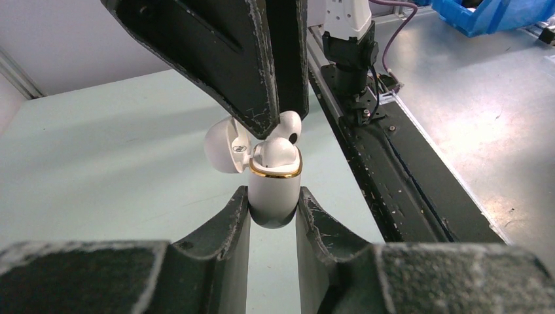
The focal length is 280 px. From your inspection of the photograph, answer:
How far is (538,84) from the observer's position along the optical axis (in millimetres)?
541

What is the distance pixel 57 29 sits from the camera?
67.3cm

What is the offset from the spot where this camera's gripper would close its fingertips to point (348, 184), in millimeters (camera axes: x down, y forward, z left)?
(23, 296, -111)

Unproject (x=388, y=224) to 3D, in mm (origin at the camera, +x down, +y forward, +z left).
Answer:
(95, 395, -153)

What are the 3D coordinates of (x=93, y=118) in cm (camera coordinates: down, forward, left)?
(-8.8, 63.6, 42.4)

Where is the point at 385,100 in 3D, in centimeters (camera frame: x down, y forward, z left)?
(-11.2, 55.3, -20.8)

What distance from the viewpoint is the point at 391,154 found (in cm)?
46.8

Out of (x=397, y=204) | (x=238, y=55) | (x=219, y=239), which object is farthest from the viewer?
(x=397, y=204)

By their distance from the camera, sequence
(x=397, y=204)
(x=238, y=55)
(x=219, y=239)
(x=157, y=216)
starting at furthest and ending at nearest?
(x=157, y=216) > (x=397, y=204) > (x=238, y=55) > (x=219, y=239)

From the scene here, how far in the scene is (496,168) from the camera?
429mm

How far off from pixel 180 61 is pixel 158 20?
0.018 m

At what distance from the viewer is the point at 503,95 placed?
1.740ft

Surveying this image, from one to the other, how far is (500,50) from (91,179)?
2.930 feet

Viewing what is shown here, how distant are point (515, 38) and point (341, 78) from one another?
1.503 ft

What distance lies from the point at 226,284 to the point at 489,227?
422mm

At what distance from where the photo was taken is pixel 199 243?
0.076 meters

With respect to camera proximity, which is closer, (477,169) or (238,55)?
(238,55)

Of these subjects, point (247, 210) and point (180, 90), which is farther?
point (180, 90)

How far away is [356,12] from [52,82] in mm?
811

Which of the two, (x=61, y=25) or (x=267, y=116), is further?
(x=61, y=25)

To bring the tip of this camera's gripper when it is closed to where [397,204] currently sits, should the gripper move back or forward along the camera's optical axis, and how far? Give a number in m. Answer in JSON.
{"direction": "forward", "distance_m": 0.259}

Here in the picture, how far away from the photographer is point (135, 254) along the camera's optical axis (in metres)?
0.033

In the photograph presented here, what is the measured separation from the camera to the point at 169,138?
56.2 cm

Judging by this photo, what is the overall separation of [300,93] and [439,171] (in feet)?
1.236

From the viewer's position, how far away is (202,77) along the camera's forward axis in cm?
12.7

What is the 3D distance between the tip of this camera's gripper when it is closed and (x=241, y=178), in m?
0.333

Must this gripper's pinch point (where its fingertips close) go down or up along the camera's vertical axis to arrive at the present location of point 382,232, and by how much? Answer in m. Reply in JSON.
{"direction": "down", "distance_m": 0.085}
